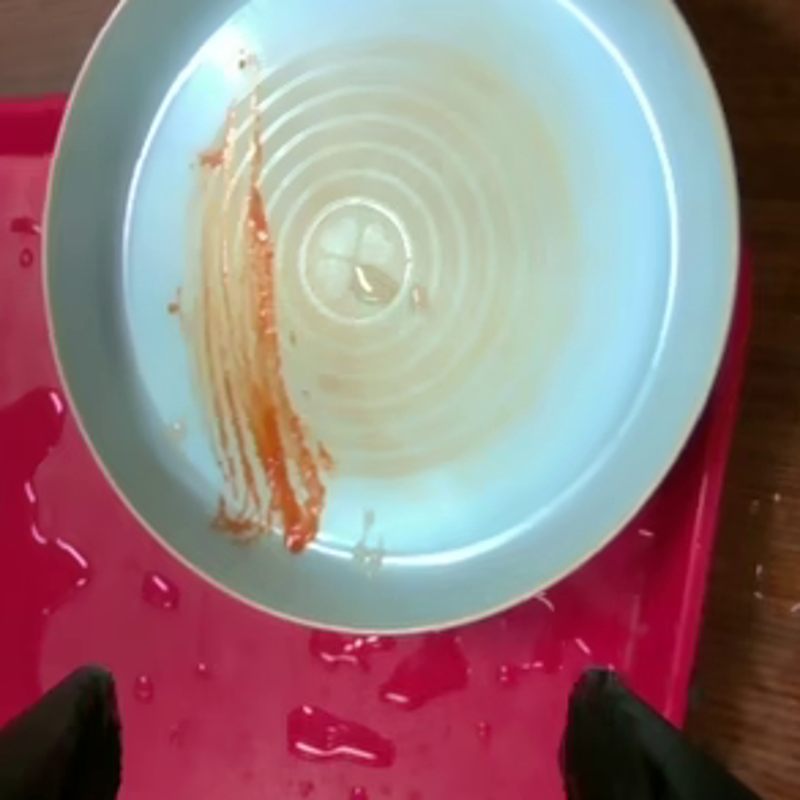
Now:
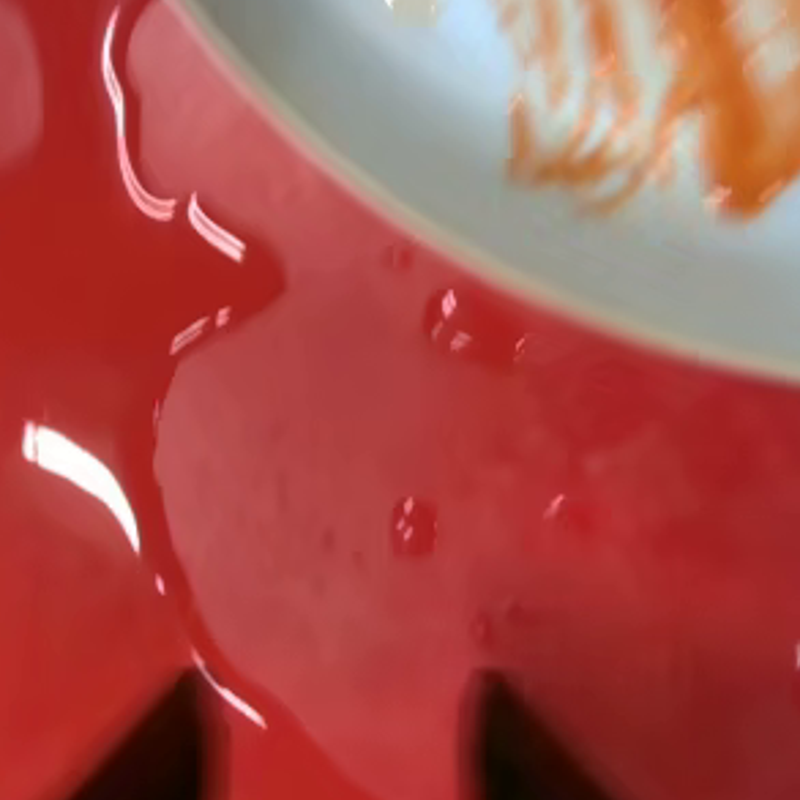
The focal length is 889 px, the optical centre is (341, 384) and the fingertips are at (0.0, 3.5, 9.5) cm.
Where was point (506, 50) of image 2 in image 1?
[219, 474]
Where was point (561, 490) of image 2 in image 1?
[198, 667]
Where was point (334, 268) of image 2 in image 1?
[113, 568]
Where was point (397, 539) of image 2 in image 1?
[138, 696]
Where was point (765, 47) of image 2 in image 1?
[298, 490]
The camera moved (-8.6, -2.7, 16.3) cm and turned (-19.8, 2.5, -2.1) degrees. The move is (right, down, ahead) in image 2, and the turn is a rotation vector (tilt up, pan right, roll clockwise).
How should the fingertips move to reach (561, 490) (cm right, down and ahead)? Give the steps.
In image 1: (198, 667)
Lens distortion: small
Without the rotation = (198, 667) rotated by (19.8, -2.5, 2.1) degrees = (161, 346)
Parallax in x = 161 - 561 = -400 px
Pixels from centre = 161 - 341 = -180 px
Depth = (focal length * move right - pixels from centre * move ahead) / parallax = (889 * (-8.6) - (-180) * 16.3) / (-400) = (-7645.4 - (-2934)) / (-400) = -4711.4 / (-400) = 11.8 cm
Right of the camera = (x - centre x) * depth / focal length = (561 - 341) * 11.8 / 889 = 2.9 cm
Down from the camera = (y - centre y) * depth / focal length = (490 - 384) * 11.8 / 889 = 1.4 cm
From the fingertips = (right, down, depth) - fingertips = (2.9, 1.4, 11.8) - (0.0, 3.5, 9.5) = (2.9, -2.1, 2.3) cm
Between the fingers? no
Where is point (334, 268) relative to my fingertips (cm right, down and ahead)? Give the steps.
In image 1: (113, 568)
Lens distortion: small
Without the rotation = (113, 568) rotated by (19.8, -2.5, 2.1) degrees = (72, 248)
Parallax in x = 72 - 334 = -262 px
Pixels from centre = 72 - 341 = -269 px
Depth = (focal length * move right - pixels from centre * move ahead) / parallax = (889 * (-8.6) - (-269) * 16.3) / (-262) = (-7645.4 - (-4384.7)) / (-262) = -3260.7 / (-262) = 12.4 cm
Right of the camera = (x - centre x) * depth / focal length = (334 - 341) * 12.4 / 889 = -0.1 cm
Down from the camera = (y - centre y) * depth / focal length = (268 - 384) * 12.4 / 889 = -1.6 cm
From the fingertips = (right, down, depth) - fingertips = (-0.1, -1.6, 12.4) - (0.0, 3.5, 9.5) = (-0.1, -5.1, 2.9) cm
Between the fingers? no
